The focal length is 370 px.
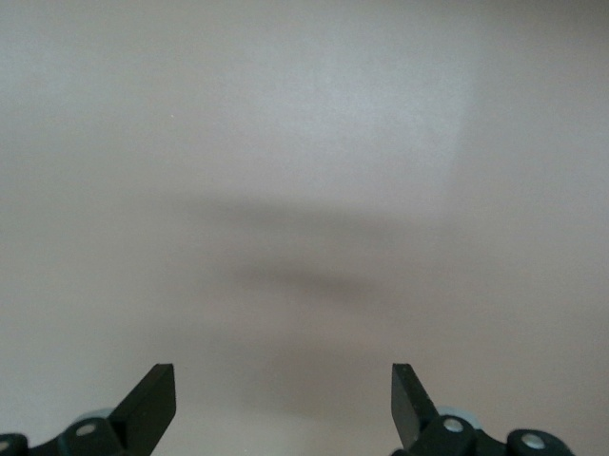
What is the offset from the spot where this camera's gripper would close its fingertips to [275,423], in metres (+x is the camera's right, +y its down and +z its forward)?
(-0.041, 0.245, 0.424)

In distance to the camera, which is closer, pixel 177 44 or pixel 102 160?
pixel 177 44

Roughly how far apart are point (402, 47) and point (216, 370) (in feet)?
1.75

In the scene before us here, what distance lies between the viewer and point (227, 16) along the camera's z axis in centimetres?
46.4

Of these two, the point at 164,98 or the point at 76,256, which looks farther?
the point at 76,256

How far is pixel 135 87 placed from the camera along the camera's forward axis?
1.610 feet

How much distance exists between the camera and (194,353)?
57.1cm

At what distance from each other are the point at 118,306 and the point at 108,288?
1.25 inches

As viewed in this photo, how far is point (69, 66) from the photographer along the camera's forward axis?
0.49 m

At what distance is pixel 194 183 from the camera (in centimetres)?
51.4

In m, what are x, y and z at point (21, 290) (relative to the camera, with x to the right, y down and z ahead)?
(-0.444, 0.090, 0.567)

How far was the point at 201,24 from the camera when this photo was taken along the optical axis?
1.535 feet

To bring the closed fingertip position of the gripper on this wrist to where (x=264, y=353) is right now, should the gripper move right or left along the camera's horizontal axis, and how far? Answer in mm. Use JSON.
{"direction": "left", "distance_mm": 56}

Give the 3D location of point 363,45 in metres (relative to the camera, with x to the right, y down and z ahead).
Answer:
(0.071, -0.235, 0.461)

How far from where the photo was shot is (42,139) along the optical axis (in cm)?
51.4

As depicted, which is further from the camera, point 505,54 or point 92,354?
point 92,354

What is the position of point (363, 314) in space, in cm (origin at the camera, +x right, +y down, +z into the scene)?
(8.2, 12.1, 53.8)

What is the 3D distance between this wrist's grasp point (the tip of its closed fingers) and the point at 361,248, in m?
0.37

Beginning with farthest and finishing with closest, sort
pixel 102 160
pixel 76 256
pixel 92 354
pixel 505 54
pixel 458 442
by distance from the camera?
1. pixel 92 354
2. pixel 76 256
3. pixel 102 160
4. pixel 505 54
5. pixel 458 442

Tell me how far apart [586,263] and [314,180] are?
0.39 m

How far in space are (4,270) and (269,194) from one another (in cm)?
43.1

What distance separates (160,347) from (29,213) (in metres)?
0.28

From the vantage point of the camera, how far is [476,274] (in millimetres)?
515

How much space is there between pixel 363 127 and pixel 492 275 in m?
0.27

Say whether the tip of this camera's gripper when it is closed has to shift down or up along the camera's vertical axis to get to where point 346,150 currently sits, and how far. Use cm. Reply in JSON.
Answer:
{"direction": "up", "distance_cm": 17.1}

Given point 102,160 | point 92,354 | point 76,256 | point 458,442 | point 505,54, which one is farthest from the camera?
point 92,354

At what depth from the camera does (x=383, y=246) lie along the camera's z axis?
1.689 feet
